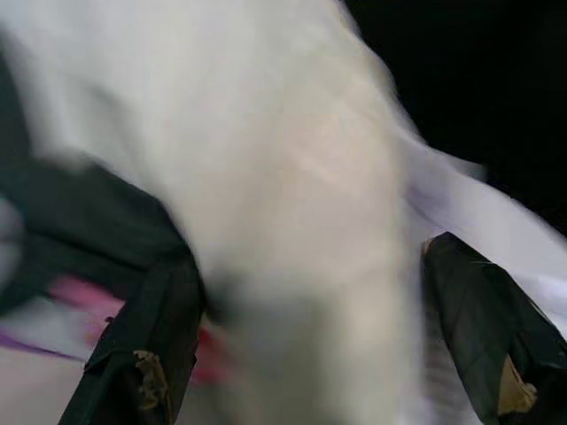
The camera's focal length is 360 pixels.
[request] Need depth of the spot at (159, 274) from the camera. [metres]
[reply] The camera is 0.083 m from the spot at (159, 274).
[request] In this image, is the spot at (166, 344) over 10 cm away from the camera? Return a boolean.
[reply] False
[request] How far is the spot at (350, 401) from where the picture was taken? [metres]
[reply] 0.080 m from the camera.
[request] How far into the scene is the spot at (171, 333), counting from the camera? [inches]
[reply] Looks like 2.9 in.
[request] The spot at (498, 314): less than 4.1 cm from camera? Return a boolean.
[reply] False
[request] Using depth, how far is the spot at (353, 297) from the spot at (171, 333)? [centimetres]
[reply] Around 4.0 cm, point to point.
